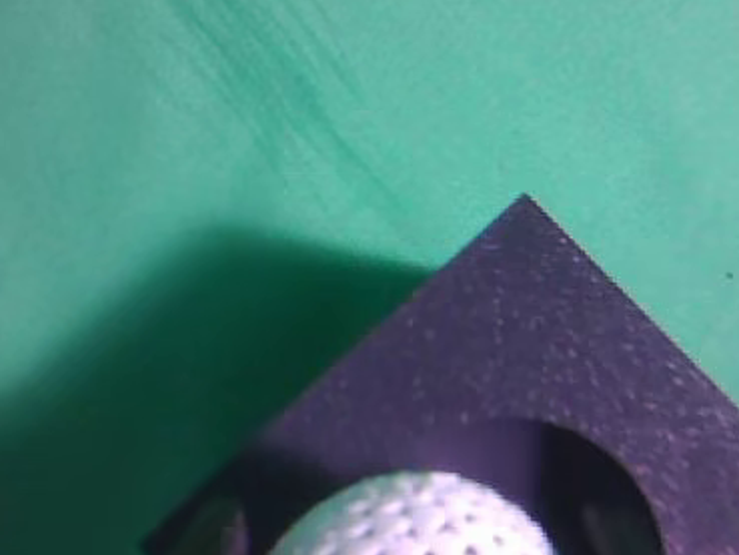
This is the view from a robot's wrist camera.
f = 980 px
The distance between the camera and point [625, 89] comes out to 24.9cm.
Relative to the camera, point [473, 345] sits at a depth of 15.5cm.
Seen from the camera, point [367, 449] lies at a depth of 15.4cm.
The straight-line distance between point [625, 89] and point [485, 95] is 3.6cm.
Point [613, 225] has a depth from the camera of 24.0cm.
Comparing point [45, 517] and point [447, 427], the more distant object is point [45, 517].
